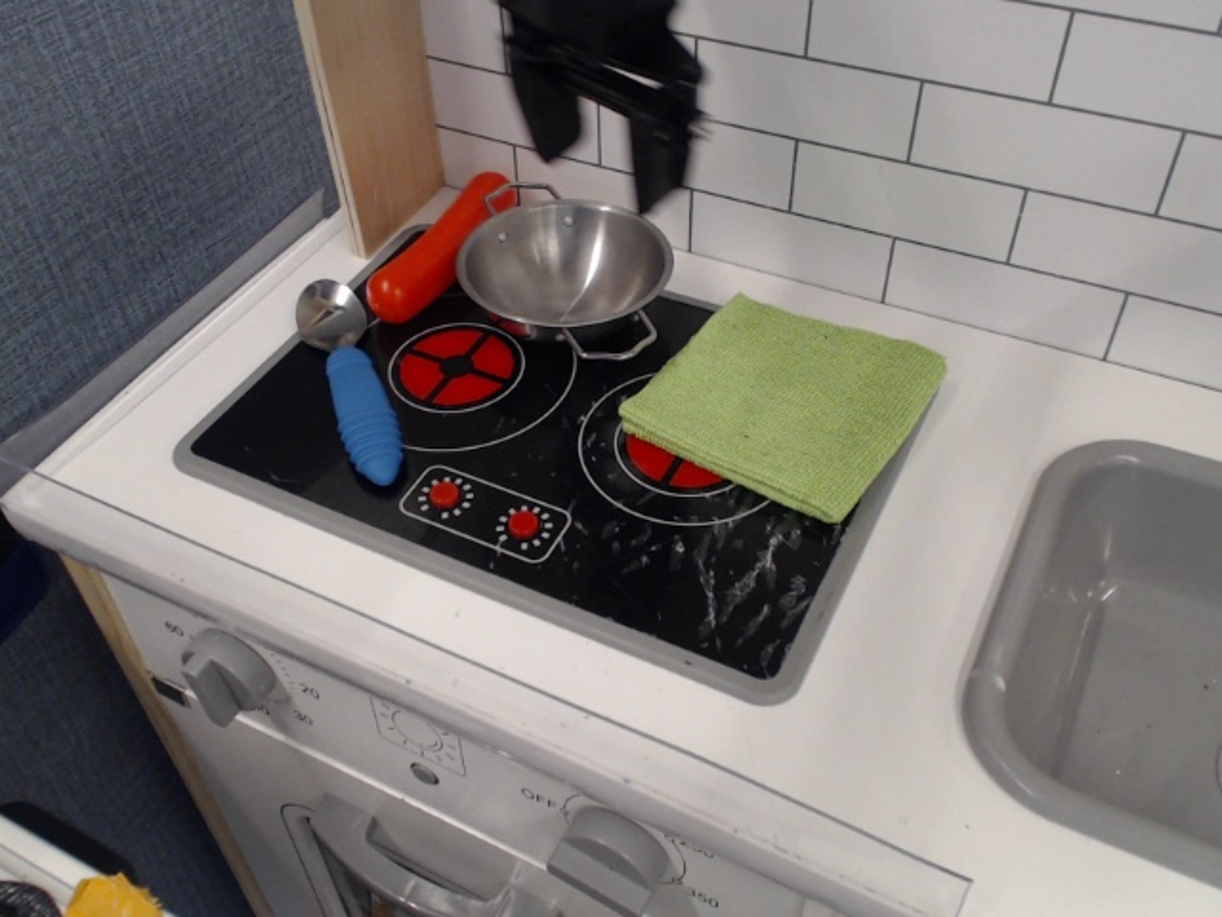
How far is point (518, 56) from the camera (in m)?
0.458
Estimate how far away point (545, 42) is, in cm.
46.4
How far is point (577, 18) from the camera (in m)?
0.419
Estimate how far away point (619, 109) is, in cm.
44.7
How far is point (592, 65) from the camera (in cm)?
45.2
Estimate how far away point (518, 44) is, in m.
0.459
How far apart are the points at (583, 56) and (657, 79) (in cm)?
3.3
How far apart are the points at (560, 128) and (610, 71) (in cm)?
5.0
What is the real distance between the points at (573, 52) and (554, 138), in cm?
6.6
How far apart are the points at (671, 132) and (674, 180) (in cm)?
3.9
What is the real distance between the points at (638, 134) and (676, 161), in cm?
3.6
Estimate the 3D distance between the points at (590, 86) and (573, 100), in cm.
4.0
